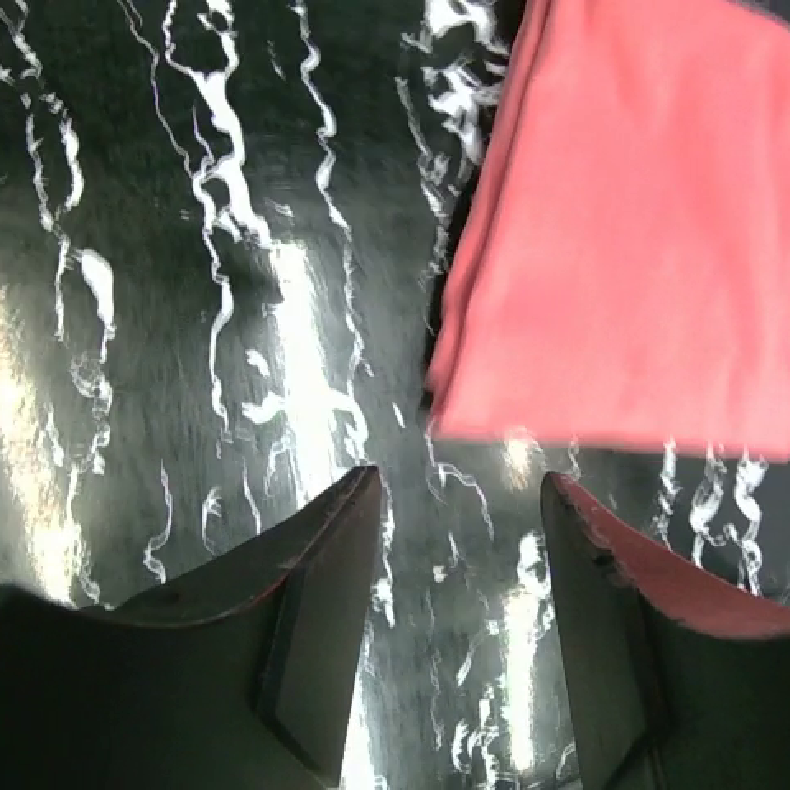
Input: Looking at the image, how far left or right of the fingertips is the pink cloth seen at x=716, y=204?
Output: Right 11.3 centimeters
